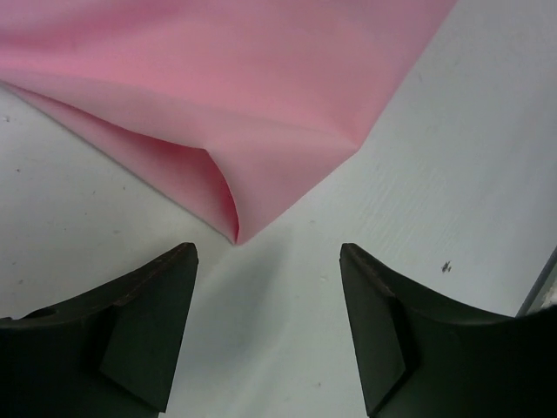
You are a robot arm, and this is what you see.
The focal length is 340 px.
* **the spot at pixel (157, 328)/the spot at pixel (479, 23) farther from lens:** the spot at pixel (479, 23)
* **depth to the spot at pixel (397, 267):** 24.2 centimetres
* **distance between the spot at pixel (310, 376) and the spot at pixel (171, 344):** 14.1 centimetres
